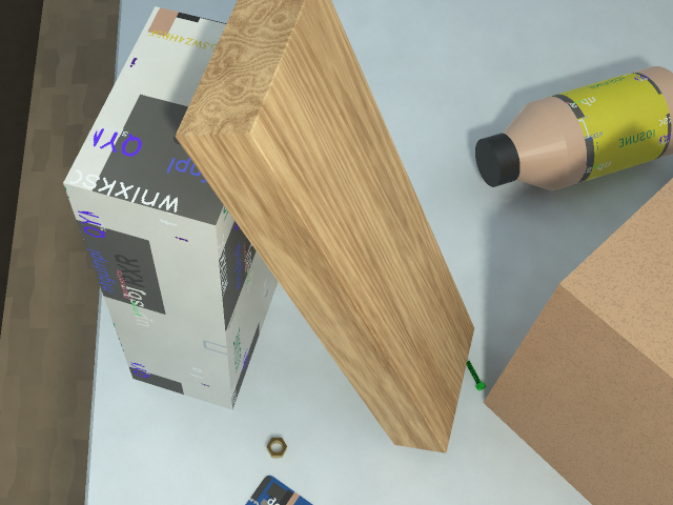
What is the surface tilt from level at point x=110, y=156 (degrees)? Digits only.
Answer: 0
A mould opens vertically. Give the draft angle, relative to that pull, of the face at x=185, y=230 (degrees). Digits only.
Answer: 0
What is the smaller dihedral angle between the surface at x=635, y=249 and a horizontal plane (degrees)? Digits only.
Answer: 0
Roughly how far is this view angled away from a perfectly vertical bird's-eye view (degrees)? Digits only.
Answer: 30
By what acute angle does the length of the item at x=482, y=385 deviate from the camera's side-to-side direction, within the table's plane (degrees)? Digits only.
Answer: 66
